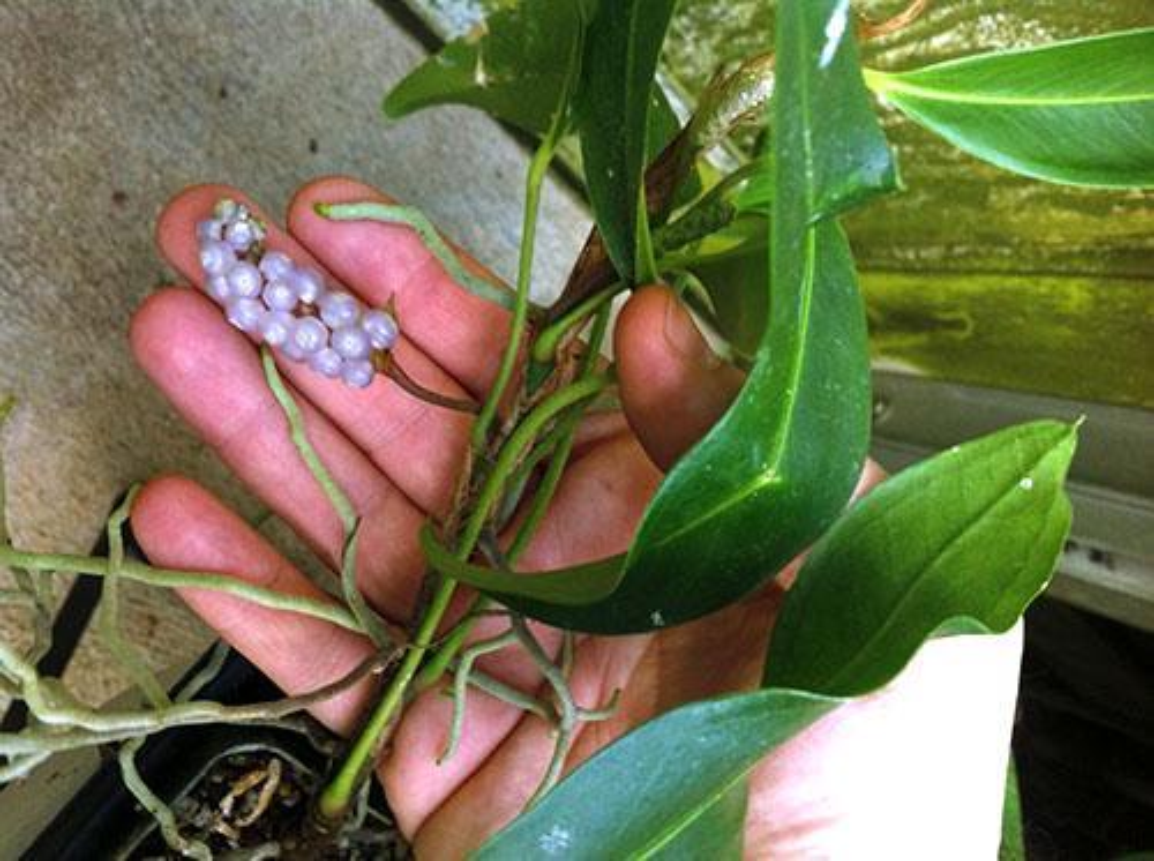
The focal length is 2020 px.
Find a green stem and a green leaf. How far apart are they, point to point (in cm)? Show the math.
Green stem: at (444, 599), depth ≈ 40.5 cm
Green leaf: at (926, 559), depth ≈ 36.7 cm
Difference across the image ≈ 9.1 cm
Depth difference = 40.5 − 36.7 = 3.8 cm
Straight-line distance = √(difference across the image² + depth difference²) = √(9.1² + 3.8²) = 9.9 cm
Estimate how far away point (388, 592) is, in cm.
46.9
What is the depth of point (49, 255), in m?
0.515
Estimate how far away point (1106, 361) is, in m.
0.586
